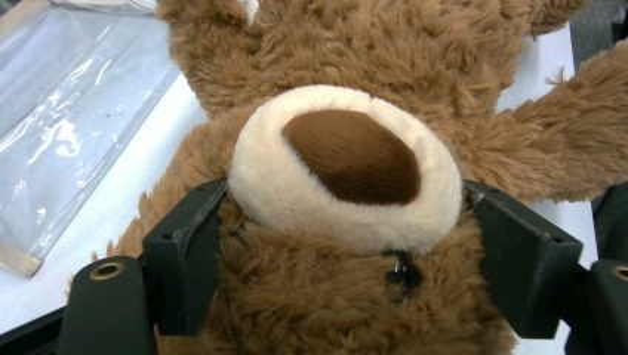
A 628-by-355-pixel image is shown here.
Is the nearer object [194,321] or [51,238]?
[194,321]

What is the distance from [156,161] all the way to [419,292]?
19.8 centimetres

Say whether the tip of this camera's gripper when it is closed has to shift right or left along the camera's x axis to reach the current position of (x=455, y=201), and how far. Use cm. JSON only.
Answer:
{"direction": "right", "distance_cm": 3.0}

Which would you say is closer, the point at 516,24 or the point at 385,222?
the point at 385,222

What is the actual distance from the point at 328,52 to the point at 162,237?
0.120 metres

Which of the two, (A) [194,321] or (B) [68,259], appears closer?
(A) [194,321]

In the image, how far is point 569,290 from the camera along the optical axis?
6.7 cm

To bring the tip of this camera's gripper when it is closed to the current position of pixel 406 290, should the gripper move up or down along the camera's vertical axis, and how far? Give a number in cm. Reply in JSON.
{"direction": "down", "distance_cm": 2.2}

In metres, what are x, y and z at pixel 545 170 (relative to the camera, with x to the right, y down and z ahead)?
(0.091, -0.003, 0.125)

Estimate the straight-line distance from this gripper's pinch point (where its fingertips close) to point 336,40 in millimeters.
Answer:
86

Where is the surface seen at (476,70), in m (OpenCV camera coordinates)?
(0.075, -0.050, 0.149)

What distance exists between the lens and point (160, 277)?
0.218 ft

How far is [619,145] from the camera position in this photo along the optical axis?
0.108m

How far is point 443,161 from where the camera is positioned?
3.60 inches

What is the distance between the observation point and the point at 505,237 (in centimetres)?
8.0

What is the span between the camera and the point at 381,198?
8.4 centimetres

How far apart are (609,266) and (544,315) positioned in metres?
0.017

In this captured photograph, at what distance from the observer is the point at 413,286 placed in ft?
0.277

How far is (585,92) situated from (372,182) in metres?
0.090

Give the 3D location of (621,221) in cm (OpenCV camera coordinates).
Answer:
(25.1, 3.6, 26.2)

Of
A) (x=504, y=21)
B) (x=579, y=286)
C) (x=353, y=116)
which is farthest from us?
(x=504, y=21)

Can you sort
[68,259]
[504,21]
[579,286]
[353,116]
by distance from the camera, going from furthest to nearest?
[68,259] > [504,21] > [353,116] > [579,286]

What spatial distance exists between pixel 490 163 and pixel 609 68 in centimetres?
4.8

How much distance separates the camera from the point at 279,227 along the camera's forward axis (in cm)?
8.6

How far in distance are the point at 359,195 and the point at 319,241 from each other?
16 mm

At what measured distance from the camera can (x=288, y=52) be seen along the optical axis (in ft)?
0.524

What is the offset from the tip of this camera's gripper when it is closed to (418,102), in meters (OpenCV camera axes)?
(0.038, -0.041, 0.032)
